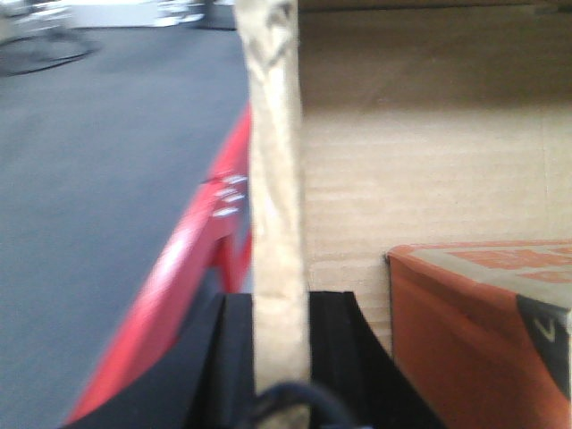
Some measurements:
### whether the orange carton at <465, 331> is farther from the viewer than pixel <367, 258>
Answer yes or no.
no

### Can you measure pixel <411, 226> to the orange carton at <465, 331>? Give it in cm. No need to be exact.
Estimated: 9 centimetres.

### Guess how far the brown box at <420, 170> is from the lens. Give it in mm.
260 millimetres or so.

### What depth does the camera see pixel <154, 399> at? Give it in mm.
The camera is 67 millimetres from pixel <154, 399>.

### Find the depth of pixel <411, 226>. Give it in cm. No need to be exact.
About 26 centimetres from the camera.

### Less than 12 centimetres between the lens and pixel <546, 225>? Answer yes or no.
no

